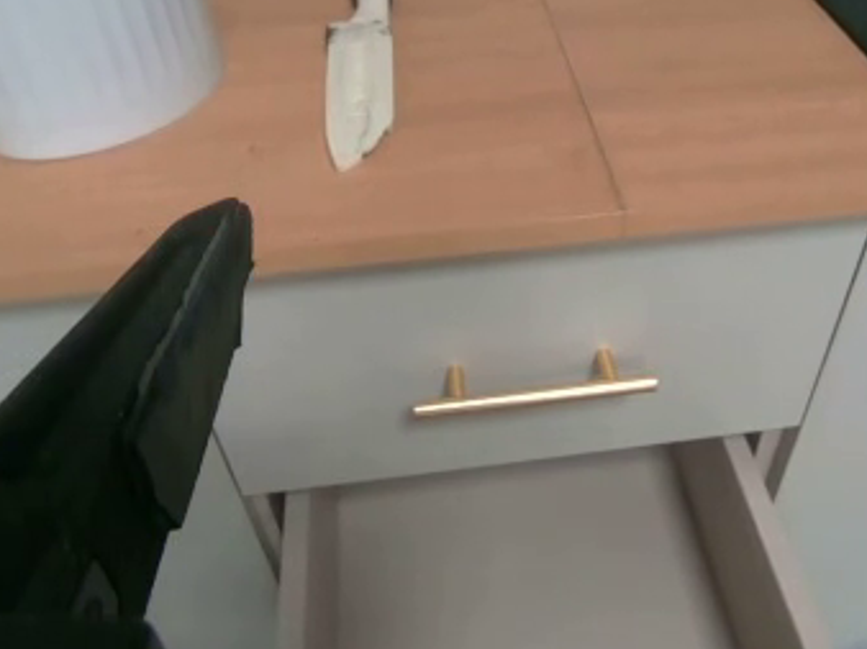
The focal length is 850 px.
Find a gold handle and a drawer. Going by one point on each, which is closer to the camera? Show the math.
Gold handle: pixel (609, 383), depth: about 43.1 cm
Drawer: pixel (580, 573), depth: about 58.7 cm
Comparison: 43.1 < 58.7
Answer: gold handle
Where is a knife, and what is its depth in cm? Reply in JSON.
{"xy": [357, 37], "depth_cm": 45.9}
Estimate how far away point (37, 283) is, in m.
0.35
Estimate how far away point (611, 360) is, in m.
0.44
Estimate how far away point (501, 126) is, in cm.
41.2
